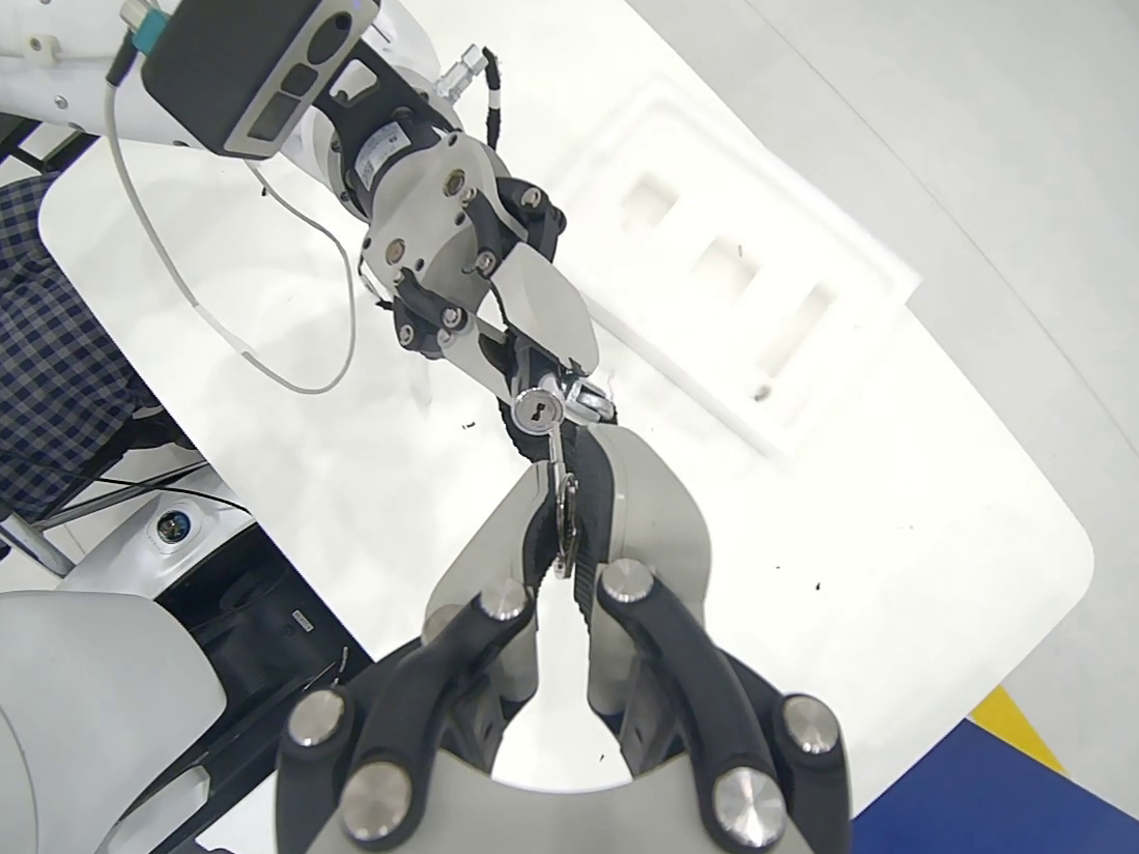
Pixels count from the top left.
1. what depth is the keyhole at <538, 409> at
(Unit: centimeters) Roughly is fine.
18 cm
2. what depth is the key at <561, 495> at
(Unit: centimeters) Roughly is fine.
12 cm
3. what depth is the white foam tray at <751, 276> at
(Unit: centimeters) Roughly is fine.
44 cm
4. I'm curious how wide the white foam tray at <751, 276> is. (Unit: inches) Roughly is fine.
9 in
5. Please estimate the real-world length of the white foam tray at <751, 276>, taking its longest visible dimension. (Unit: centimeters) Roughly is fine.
32 cm
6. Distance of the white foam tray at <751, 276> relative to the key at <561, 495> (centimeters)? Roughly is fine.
40 cm
